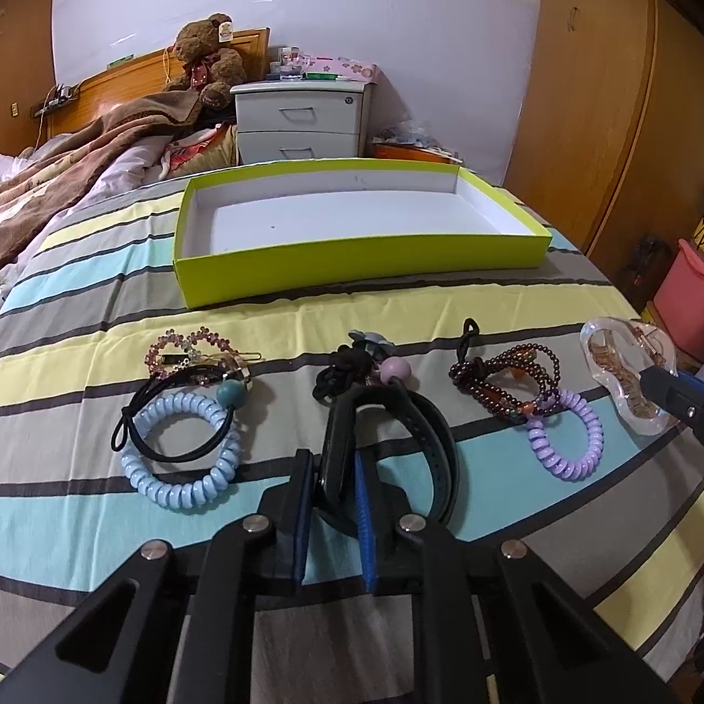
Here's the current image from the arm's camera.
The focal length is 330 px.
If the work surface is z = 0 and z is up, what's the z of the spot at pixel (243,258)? 2.9 cm
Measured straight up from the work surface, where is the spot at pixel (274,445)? 0.0 cm
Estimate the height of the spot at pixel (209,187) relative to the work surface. 2.0 cm
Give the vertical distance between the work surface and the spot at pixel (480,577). 4.9 cm
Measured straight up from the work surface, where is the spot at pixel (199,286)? 1.7 cm
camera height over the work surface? 12.6 cm
